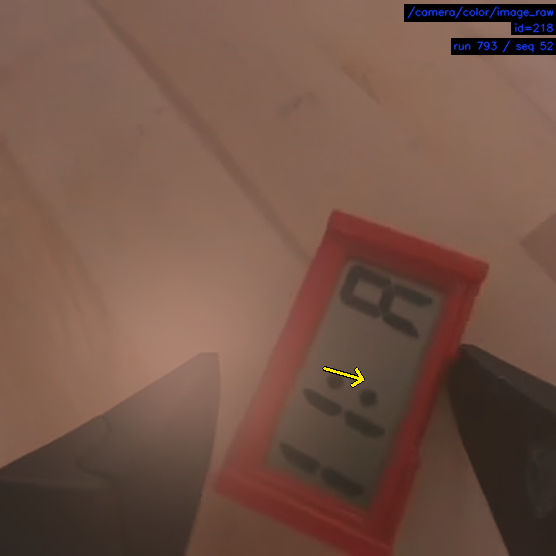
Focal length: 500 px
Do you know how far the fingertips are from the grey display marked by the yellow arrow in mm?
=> 9mm
